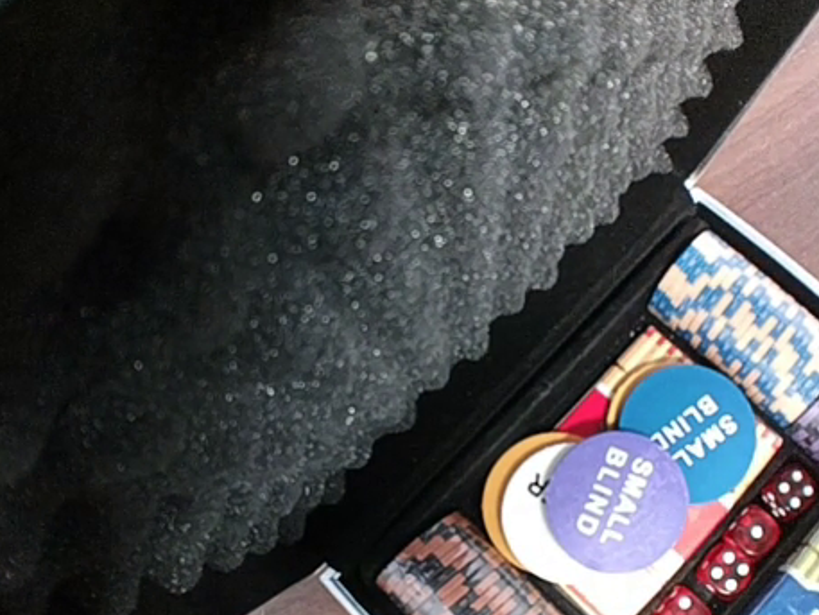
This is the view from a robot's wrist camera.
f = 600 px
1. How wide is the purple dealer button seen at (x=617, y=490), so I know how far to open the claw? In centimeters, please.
4.5 cm
